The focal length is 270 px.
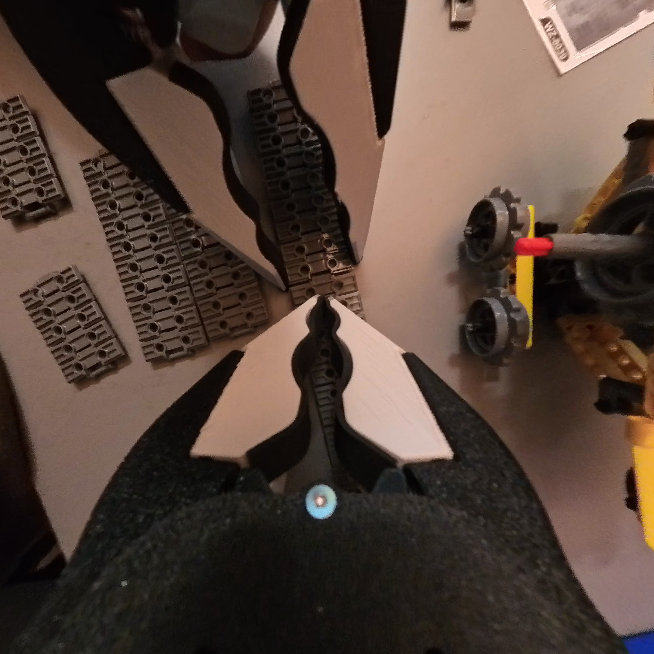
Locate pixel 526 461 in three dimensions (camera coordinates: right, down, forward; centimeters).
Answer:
(12.1, 8.1, 16.6)

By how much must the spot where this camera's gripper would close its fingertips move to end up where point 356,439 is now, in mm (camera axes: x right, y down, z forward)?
(7, 43, -83)

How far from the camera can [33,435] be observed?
171 millimetres

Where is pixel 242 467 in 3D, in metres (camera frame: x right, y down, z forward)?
(-0.019, 0.032, 0.062)

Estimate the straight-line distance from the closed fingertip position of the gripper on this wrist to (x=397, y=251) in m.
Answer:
0.052

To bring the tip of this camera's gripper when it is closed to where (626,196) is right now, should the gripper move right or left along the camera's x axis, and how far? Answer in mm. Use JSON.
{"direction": "right", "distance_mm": 82}

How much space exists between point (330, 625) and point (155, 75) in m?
0.128

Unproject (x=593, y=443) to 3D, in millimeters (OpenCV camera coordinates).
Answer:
(159, 70, 164)

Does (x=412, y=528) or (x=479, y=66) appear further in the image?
(x=479, y=66)

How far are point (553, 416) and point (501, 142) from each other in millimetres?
163

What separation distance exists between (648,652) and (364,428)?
0.256 metres

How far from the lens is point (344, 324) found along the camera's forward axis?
0.111 meters

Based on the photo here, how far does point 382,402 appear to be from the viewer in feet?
0.254

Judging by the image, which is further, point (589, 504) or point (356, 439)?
point (589, 504)

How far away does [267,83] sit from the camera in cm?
15.7

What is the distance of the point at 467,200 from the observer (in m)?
0.159

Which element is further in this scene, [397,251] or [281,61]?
[397,251]

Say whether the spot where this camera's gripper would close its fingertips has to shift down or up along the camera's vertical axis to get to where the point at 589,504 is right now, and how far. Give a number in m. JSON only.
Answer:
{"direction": "down", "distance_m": 0.122}

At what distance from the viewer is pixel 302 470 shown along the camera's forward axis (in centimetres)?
16.9

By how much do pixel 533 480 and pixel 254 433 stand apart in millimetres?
186

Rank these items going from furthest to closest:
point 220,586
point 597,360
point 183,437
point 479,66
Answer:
point 479,66, point 597,360, point 183,437, point 220,586

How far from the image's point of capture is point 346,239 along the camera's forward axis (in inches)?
5.65

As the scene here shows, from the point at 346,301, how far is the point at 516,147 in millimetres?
130

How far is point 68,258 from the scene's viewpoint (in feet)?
0.540

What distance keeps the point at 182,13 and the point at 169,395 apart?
169 millimetres

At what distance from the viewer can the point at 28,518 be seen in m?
0.173

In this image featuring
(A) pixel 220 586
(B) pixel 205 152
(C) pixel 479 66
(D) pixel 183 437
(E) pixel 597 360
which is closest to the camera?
(A) pixel 220 586
